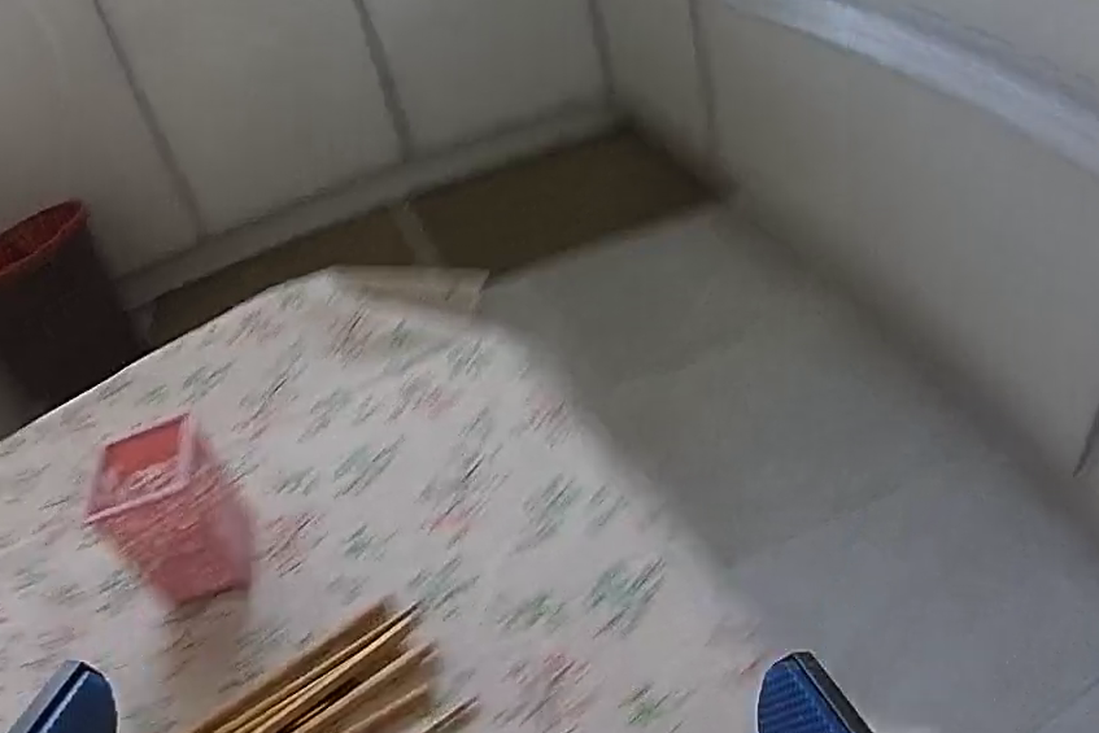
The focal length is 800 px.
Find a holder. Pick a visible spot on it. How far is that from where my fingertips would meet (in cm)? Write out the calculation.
Where the fingertips would meet: at (445, 669), depth ~ 12.9 cm
Holder: at (175, 532), depth ~ 47.9 cm
Forward = object depth - fingertip depth = 47.9 - 12.9 = 35.0 cm
Right of the fingertips ~ -16.5 cm
Down from the fingertips ~ 1.6 cm
Straight-line distance = sqrt(forward**2 + right**2 + down**2) = sqrt(35.0**2 + (-16.5)**2 + 1.6**2) = 38.7 cm
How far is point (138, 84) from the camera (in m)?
1.174
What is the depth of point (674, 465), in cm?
83.2
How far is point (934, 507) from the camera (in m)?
0.688
